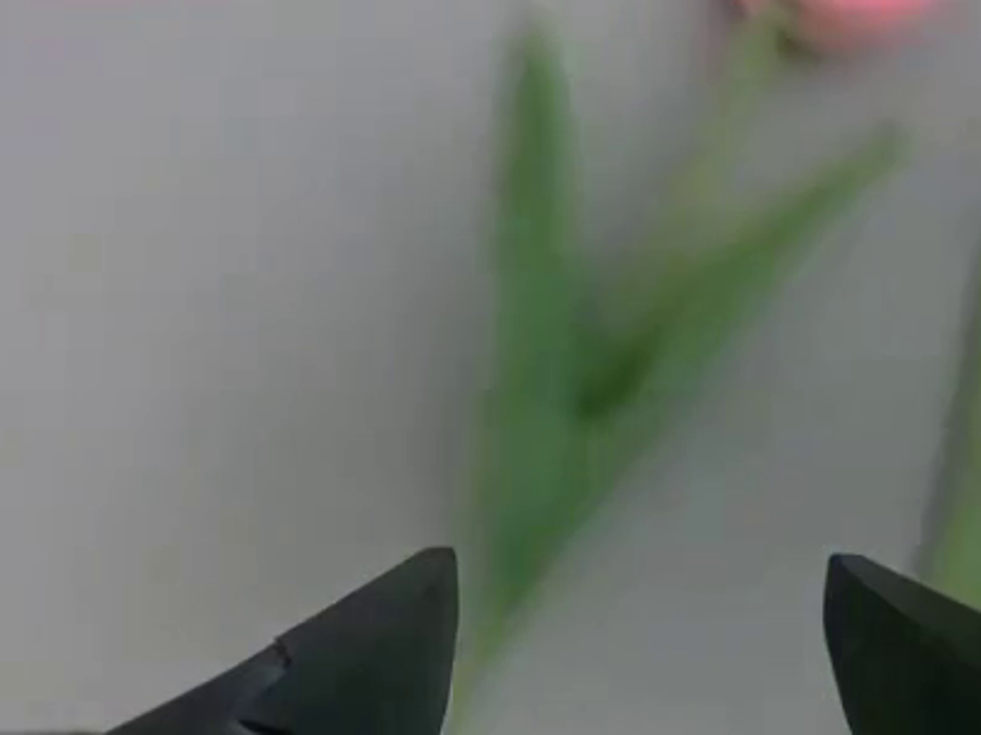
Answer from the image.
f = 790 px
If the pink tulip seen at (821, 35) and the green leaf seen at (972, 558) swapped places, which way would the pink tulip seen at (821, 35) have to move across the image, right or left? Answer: right
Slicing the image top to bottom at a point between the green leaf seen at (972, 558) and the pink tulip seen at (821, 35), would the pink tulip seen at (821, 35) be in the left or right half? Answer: left
